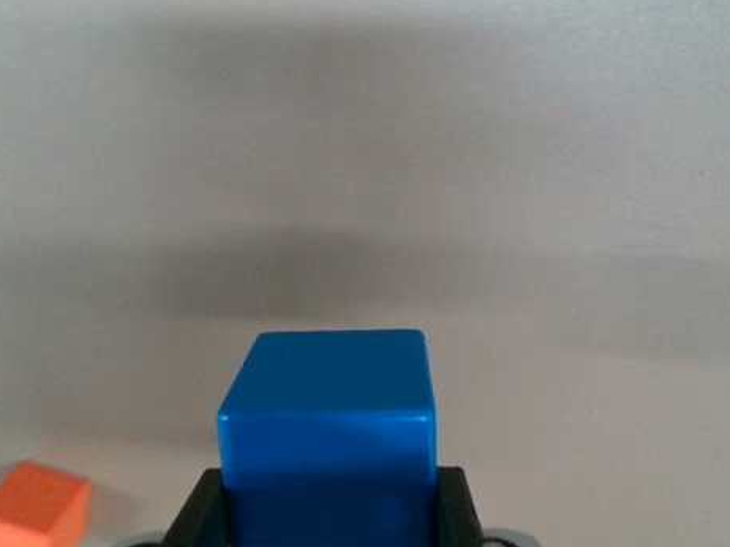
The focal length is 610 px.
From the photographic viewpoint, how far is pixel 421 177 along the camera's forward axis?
0.970ft

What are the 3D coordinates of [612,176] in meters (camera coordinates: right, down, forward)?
(0.115, -0.045, 0.282)

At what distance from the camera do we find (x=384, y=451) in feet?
0.46

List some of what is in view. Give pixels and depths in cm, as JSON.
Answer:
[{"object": "blue block", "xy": [329, 443], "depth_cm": 13.9}]

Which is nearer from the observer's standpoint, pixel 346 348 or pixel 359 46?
pixel 346 348

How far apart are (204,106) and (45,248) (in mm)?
129

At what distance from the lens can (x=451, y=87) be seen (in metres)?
0.28

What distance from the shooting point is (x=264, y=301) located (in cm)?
33.5

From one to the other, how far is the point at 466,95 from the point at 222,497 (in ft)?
0.67

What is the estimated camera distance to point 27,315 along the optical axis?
1.185ft

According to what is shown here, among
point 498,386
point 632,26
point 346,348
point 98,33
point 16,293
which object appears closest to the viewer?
point 346,348

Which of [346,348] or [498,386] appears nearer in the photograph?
[346,348]

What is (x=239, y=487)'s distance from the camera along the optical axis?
142 mm

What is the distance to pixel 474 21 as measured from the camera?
0.27 m

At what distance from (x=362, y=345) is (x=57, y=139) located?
229mm

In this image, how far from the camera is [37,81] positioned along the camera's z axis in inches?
11.90

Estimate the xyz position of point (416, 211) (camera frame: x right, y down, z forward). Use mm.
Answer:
(25, -31, 302)

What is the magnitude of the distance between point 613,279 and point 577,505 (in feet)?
0.48
